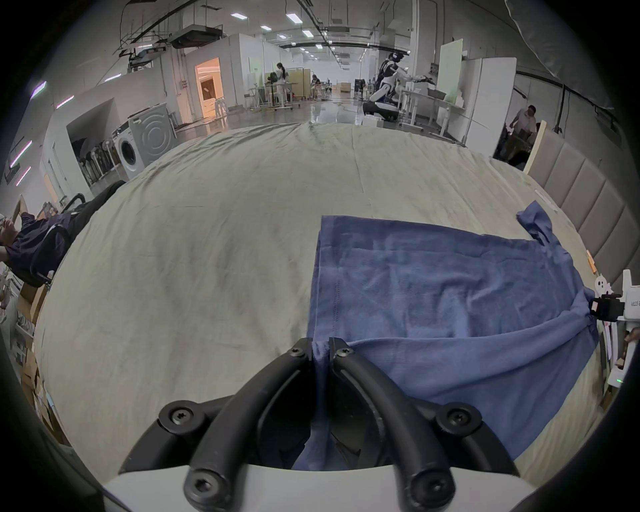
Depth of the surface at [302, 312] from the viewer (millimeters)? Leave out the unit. 169
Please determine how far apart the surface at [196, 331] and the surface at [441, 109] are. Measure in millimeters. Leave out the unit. 4975
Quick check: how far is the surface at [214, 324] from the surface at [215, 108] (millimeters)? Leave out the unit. 6655
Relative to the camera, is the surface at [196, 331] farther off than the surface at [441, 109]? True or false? false
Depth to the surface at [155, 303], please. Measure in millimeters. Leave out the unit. 167
